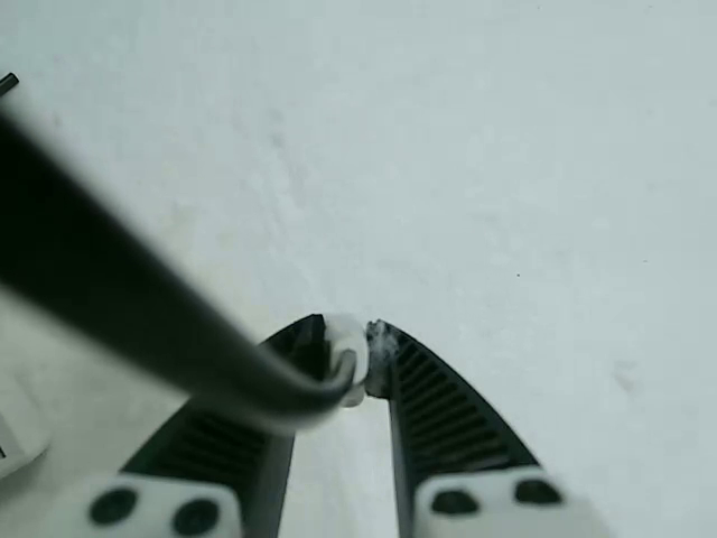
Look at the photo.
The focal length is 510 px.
How much larger is the depth of the point at [491, 128] than that of the point at [59, 352]?
5.1cm

what is the distance from camera to the point at [615, 74] minus the distance to the point at [601, 360]
4.1cm

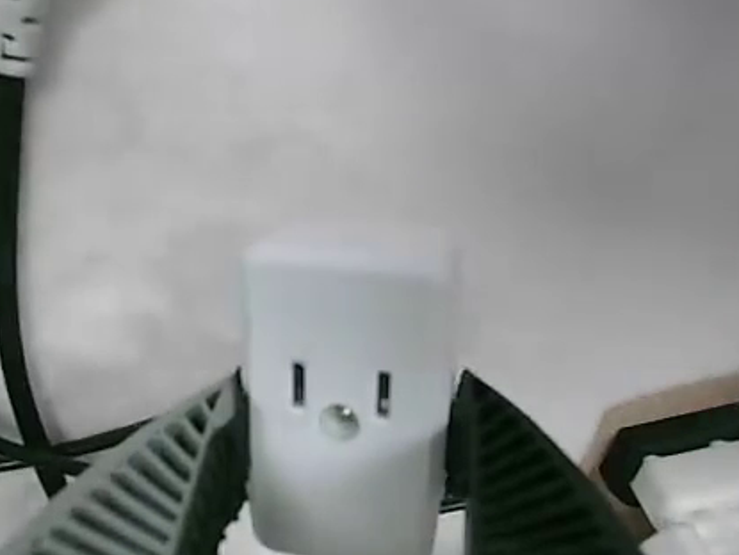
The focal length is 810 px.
How much larger is the depth of the point at [421, 13] than that of the socket @ [344, 319]?
2.7cm

what is the distance from camera to the point at [690, 64] minus the distance to the point at [337, 363]
3.6cm

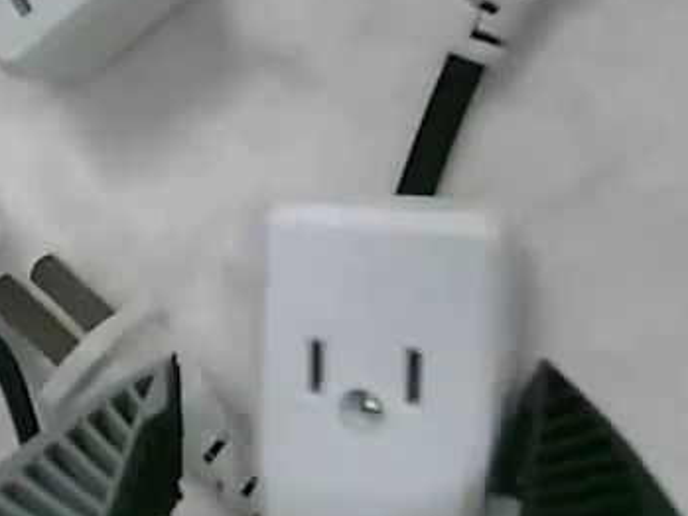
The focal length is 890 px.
what is the distance from camera to the loose two-prong plug @ [68, 325] minus the distance to the point at [28, 483]
2.9cm

